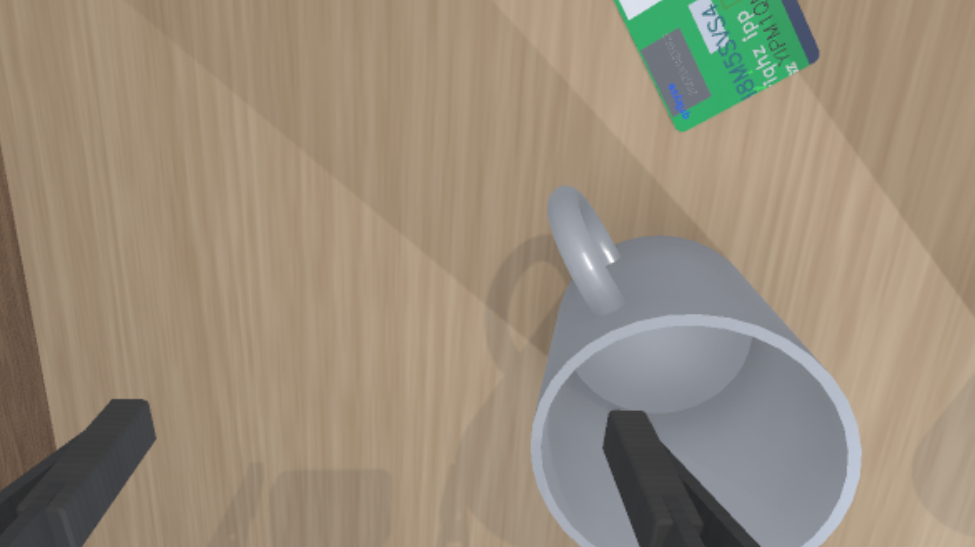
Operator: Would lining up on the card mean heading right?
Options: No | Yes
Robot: Yes
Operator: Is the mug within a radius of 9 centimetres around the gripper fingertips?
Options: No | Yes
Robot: No
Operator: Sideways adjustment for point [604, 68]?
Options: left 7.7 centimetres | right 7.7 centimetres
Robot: right 7.7 centimetres
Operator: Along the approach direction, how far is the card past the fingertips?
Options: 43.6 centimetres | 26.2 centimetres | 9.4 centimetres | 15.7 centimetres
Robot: 15.7 centimetres
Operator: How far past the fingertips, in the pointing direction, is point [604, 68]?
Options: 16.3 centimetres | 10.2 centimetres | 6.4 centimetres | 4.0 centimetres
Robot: 16.3 centimetres
